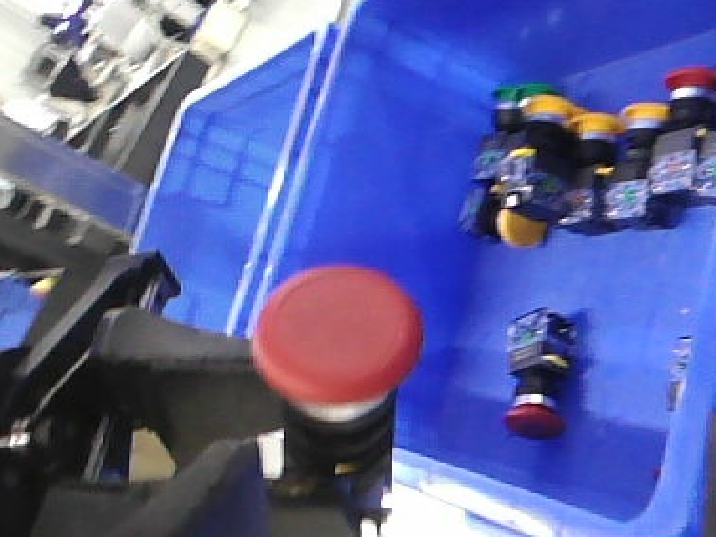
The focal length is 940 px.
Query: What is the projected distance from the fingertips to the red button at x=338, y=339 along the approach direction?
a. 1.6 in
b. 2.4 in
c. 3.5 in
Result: c
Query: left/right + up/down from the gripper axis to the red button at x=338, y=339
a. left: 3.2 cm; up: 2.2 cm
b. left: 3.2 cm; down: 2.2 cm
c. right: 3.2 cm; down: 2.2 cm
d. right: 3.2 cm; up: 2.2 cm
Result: b
